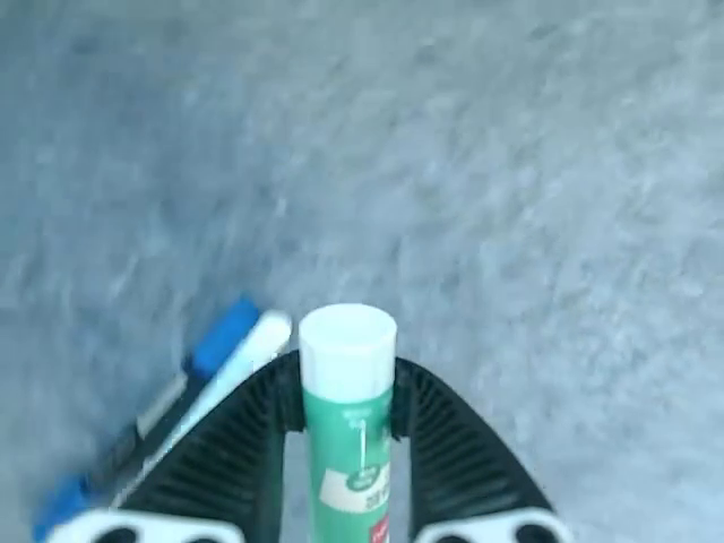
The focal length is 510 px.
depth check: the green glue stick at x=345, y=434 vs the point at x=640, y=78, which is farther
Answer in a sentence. Looking at the green glue stick at x=345, y=434 and the point at x=640, y=78, the one further back is the point at x=640, y=78.
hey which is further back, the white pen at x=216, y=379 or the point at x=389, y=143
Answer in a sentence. Ranking the white pen at x=216, y=379 and the point at x=389, y=143 by depth, the farther comes out as the white pen at x=216, y=379.
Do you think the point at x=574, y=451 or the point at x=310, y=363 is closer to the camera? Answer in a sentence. Of the point at x=574, y=451 and the point at x=310, y=363, the camera is closer to the point at x=310, y=363.
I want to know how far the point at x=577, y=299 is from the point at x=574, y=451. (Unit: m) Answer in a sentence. The Euclidean distance from the point at x=577, y=299 to the point at x=574, y=451 measures 0.062m.
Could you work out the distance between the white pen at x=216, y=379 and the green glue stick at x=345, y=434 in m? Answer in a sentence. The segment joining the white pen at x=216, y=379 and the green glue stick at x=345, y=434 has a length of 0.070m.
